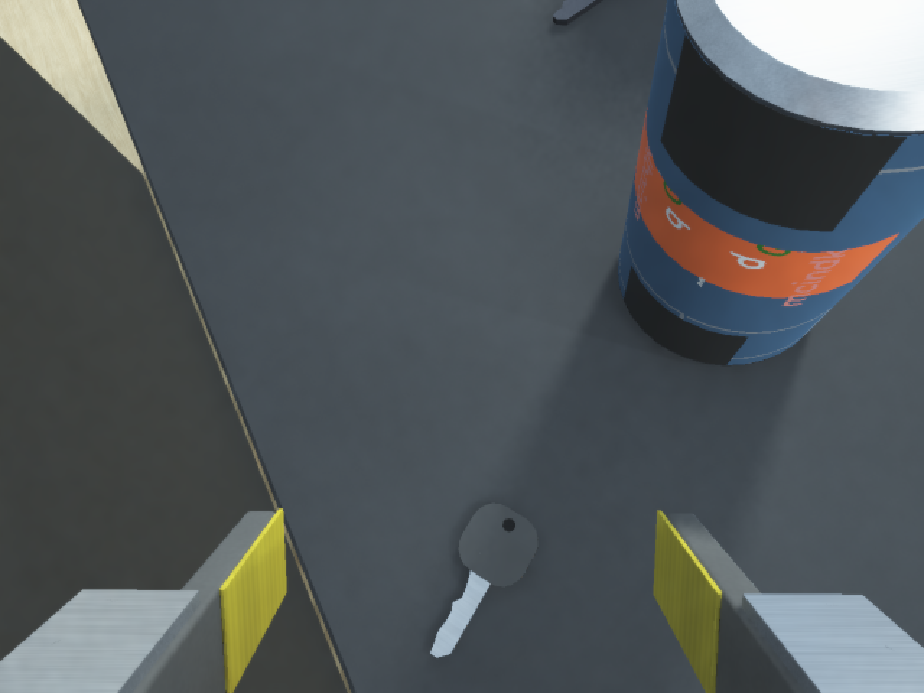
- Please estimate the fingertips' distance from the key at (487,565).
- 0.080 metres
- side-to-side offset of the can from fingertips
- right by 0.053 metres
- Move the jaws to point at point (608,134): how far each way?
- right by 0.053 metres and up by 0.099 metres
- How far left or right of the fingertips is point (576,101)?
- right by 0.042 metres
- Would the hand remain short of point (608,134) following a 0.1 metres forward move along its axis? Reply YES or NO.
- YES
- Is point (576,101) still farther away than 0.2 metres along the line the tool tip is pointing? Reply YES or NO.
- NO
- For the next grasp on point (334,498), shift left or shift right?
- left
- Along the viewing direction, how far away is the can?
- 0.112 metres
